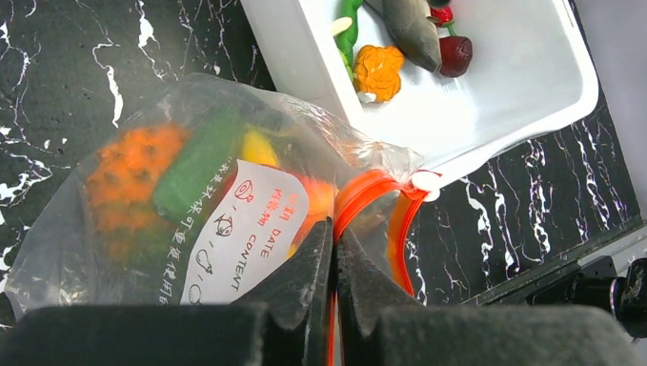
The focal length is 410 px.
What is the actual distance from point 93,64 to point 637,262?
2.068 feet

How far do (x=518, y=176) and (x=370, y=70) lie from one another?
27.2 centimetres

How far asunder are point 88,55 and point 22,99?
6.0 cm

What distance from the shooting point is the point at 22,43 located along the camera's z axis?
327 mm

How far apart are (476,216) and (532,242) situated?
0.106 m

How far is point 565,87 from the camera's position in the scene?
428 mm

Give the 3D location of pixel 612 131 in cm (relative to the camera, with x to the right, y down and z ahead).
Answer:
(50.0, -9.0, 68.6)

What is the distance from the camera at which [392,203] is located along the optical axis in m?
0.141

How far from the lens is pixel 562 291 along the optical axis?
0.547 meters

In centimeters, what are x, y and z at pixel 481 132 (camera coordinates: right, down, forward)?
(19.5, -6.2, 49.9)

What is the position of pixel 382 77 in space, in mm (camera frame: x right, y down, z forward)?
(66, -116, 450)

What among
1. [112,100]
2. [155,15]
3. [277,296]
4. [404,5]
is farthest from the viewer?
[404,5]

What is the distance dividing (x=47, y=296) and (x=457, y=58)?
466 millimetres

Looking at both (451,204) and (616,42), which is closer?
(451,204)

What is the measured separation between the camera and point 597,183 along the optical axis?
2.102 feet

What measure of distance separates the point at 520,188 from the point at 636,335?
0.220 m

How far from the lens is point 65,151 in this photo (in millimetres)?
328

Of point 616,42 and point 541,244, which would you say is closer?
point 541,244

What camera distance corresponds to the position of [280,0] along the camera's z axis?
313 mm

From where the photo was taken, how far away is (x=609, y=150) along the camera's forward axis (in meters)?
0.672

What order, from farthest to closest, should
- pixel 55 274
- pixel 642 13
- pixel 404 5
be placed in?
1. pixel 642 13
2. pixel 404 5
3. pixel 55 274

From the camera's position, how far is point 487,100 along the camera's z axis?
51.2 cm

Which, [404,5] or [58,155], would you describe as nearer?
[58,155]
